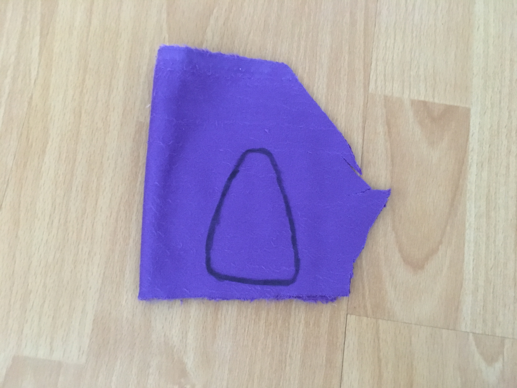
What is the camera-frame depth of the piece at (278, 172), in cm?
24.3
